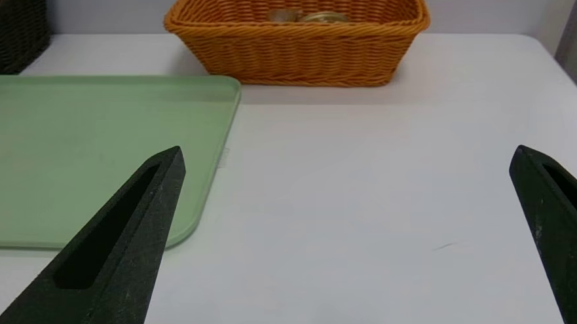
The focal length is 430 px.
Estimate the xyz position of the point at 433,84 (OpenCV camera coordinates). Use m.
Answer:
(0.175, -0.093, 0.508)

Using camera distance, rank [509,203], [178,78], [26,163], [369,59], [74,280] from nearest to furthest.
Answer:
[74,280], [509,203], [26,163], [369,59], [178,78]

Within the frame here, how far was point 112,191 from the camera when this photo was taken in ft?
1.26

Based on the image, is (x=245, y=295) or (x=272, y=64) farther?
(x=272, y=64)

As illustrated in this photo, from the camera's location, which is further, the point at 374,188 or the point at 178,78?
the point at 178,78

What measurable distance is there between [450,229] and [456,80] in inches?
9.85

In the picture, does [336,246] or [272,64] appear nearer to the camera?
[336,246]

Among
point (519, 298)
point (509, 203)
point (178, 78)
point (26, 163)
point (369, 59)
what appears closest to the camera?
point (519, 298)

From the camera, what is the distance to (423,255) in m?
0.31

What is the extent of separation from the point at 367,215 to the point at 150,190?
0.27 metres

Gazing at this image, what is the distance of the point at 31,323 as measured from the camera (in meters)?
0.07

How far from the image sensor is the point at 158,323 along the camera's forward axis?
28.4cm

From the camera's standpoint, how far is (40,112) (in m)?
0.49

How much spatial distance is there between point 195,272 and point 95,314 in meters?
0.25

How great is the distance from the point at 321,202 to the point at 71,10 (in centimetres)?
54.1

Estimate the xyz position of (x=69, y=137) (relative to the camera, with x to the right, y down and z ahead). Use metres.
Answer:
(-0.227, -0.025, 0.451)

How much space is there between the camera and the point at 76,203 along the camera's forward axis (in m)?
0.37

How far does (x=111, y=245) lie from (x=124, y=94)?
0.47 metres

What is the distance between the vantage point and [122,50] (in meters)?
0.62

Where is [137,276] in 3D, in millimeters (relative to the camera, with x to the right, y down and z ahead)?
(-31, 24, 88)

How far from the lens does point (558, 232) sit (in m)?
0.09

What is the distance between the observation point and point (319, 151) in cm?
41.8

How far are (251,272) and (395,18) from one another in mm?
405
